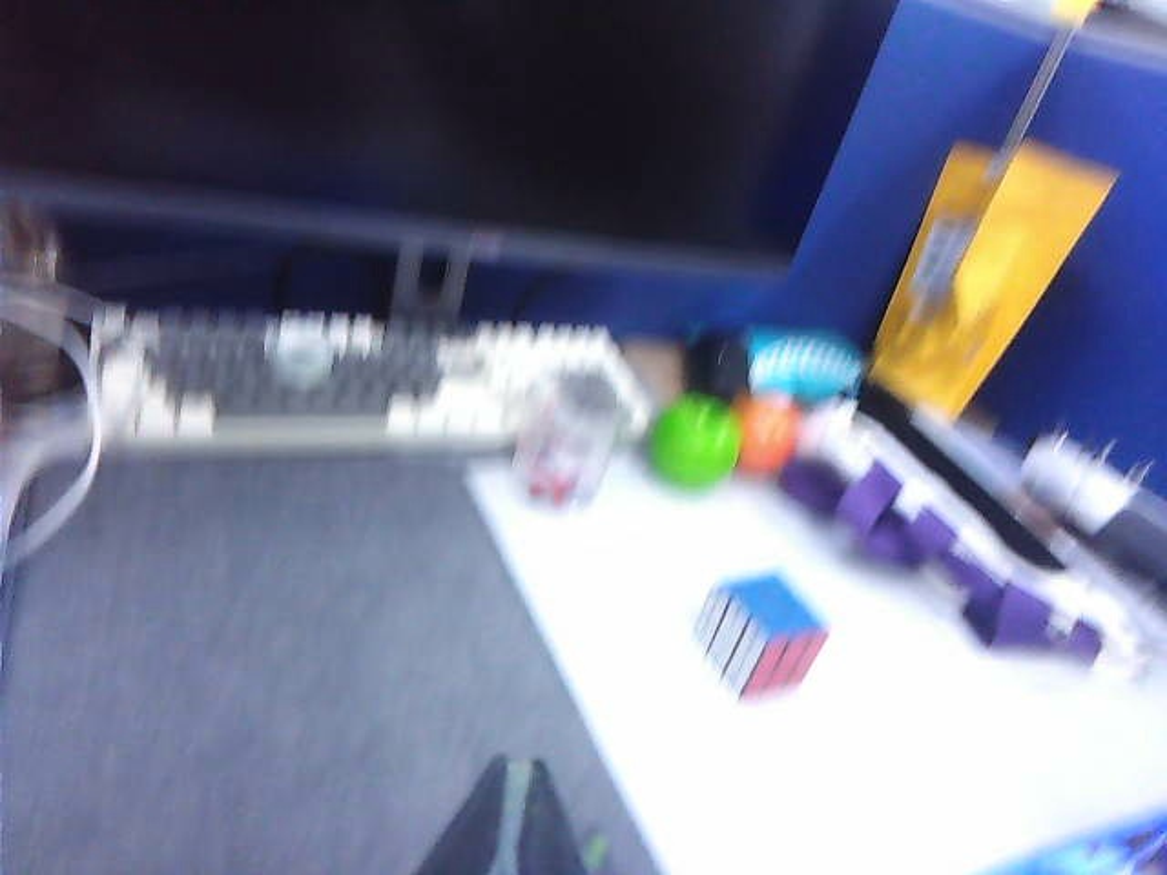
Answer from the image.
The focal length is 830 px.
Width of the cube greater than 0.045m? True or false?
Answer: True
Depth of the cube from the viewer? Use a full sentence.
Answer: The cube has a depth from the camera of 0.506m.
